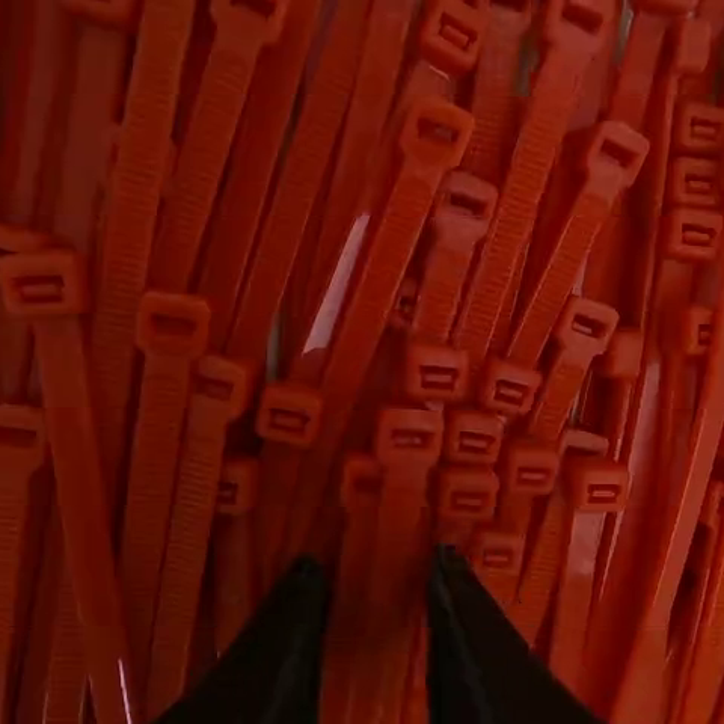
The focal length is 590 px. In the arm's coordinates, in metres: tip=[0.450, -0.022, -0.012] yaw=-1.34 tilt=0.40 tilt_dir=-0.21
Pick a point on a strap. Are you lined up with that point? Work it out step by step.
Strap: pixel (41, 285)
Where the gripper would land: (378, 581)
Offset right in the image: about -0.044 m
Offset up in the image: about 0.047 m
Image right, in the arm's axes = (cos(yaw), sin(yaw)) = (cos(-1.34), sin(-1.34)) = (0.229, -0.973)
Image up, in the arm's axes = (-sin(yaw), cos(yaw)) = (0.973, 0.229)
Move = offset right * image right + offset up * image up = -0.044 * (0.229, -0.973) + 0.047 * (0.973, 0.229) = (0.036, 0.054) m
Target = tip + move = (0.450, -0.022) + (0.036, 0.054) = (0.486, 0.032) m
Length of the move = sqrt(0.036^2 + 0.054^2) = 0.065 m
Lined up (within 0.02 m)? 0.065 >= 0.02, so no
